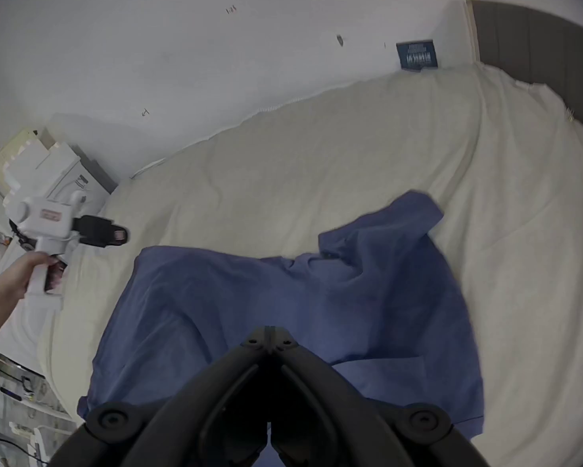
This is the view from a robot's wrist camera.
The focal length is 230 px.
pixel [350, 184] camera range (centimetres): 36
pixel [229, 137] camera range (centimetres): 74
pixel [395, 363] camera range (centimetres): 18
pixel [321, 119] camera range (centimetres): 57
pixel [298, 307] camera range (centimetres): 26
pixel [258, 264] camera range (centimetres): 32
